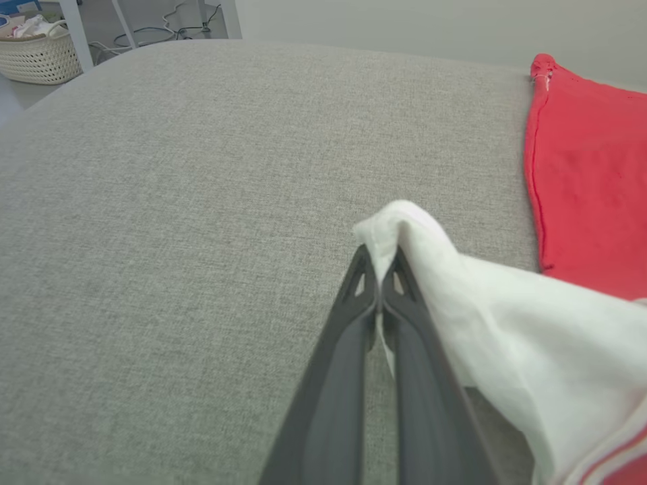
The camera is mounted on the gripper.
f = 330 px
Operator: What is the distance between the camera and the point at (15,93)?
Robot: Around 110.9 centimetres.
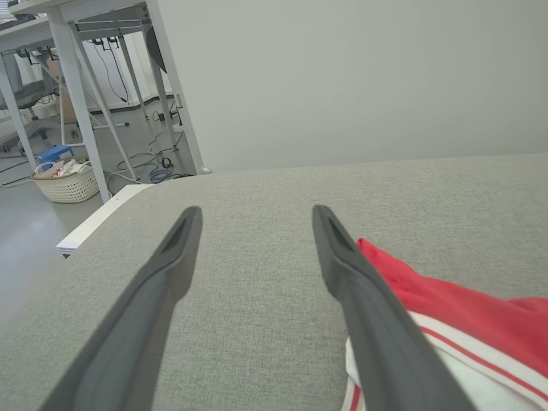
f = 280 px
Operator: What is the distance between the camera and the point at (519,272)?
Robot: Around 24.6 centimetres.
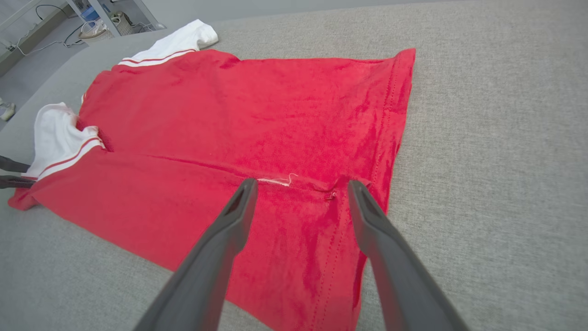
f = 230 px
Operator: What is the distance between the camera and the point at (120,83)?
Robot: Around 32.4 centimetres.
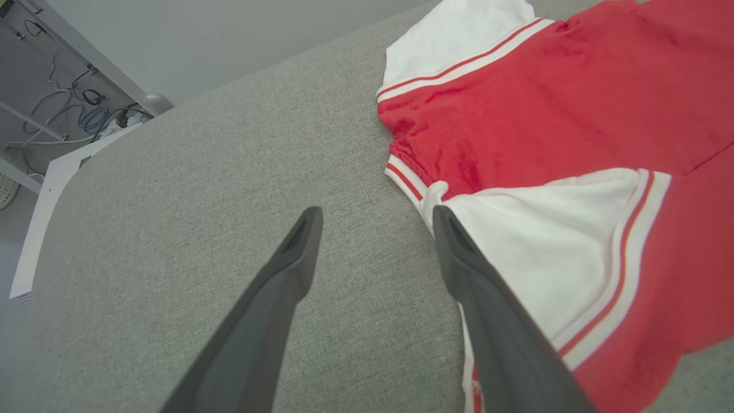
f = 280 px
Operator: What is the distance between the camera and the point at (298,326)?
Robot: Around 16.9 centimetres.
